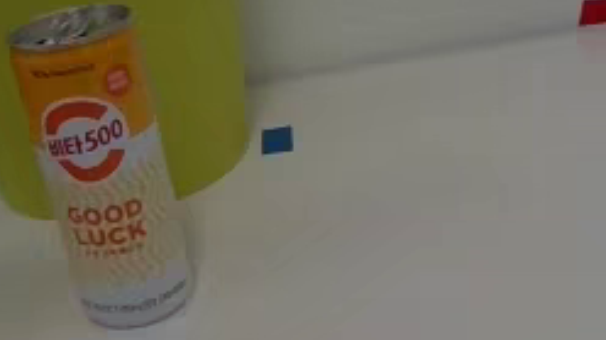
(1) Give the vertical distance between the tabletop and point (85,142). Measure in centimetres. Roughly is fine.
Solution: 9
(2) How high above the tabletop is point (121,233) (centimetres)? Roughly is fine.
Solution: 5
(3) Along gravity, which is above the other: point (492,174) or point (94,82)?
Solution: point (94,82)
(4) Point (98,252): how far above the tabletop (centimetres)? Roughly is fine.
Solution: 4
